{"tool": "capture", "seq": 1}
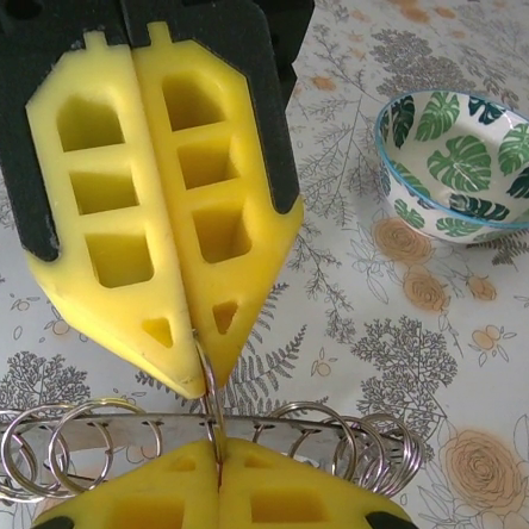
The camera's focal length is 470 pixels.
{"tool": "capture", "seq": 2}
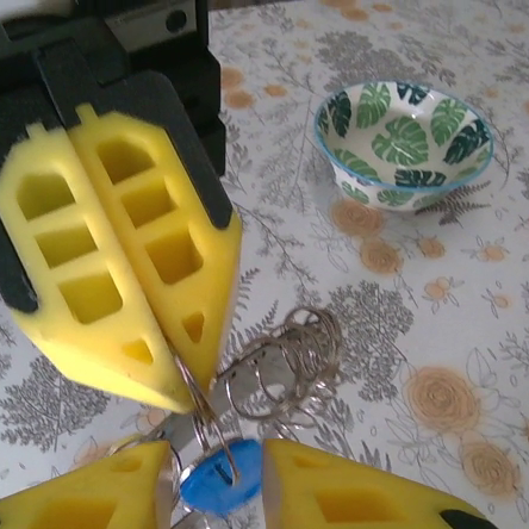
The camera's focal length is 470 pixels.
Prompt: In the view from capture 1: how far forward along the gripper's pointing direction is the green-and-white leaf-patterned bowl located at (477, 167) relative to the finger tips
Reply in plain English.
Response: Moving straight along its axis, the tool tip reaches the level of the green-and-white leaf-patterned bowl located at (477, 167) after 26.1 cm.

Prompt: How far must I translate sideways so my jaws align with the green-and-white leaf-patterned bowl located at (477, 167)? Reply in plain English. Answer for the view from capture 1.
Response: The arm's lateral step to align the jaws with the green-and-white leaf-patterned bowl located at (477, 167) is 18.9 cm right.

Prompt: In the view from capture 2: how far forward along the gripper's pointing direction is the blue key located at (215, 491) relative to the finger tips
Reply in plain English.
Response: In the gripper's forward direction, the gap from the tips to the blue key located at (215, 491) measures 0.6 cm.

